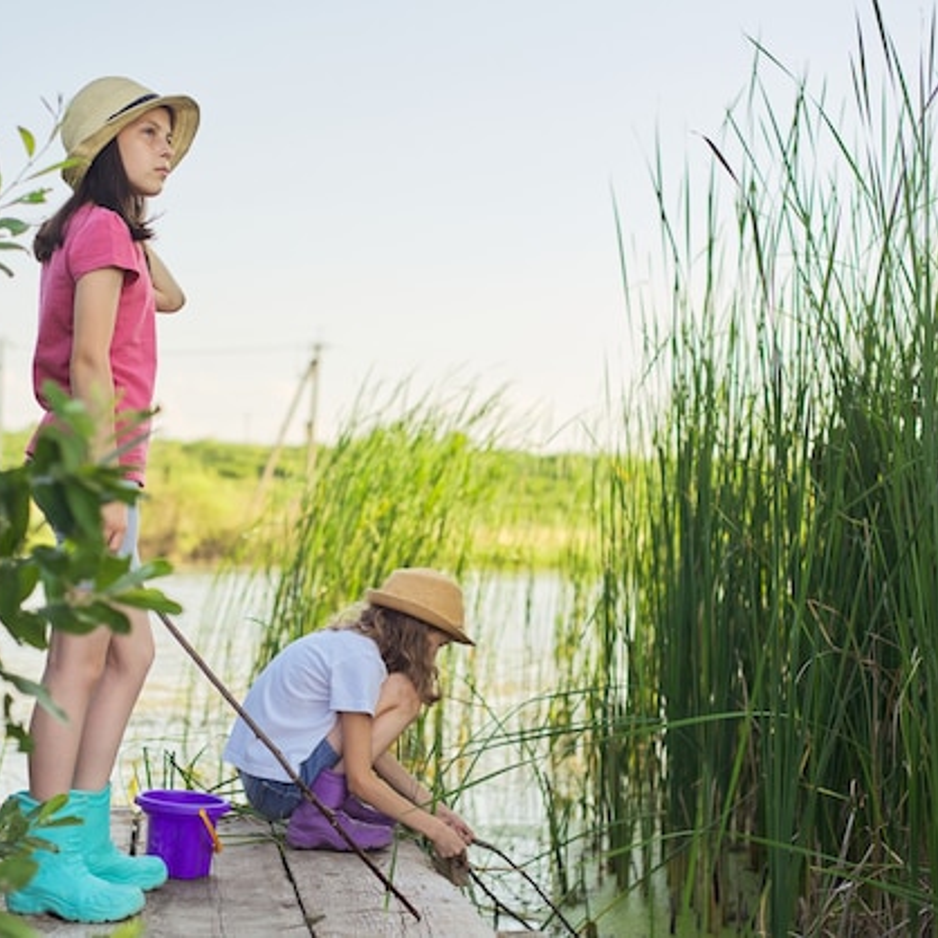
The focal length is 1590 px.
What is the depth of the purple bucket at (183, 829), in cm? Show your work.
Edges: (136, 804), (230, 804)
True size ~ 15.9 cm
Size in pixels = 230 - 136 = 94 px
Distance from the camera = focal length * true size / size in pixels = 1590 * 15.9 / 94 = 268.9 cm
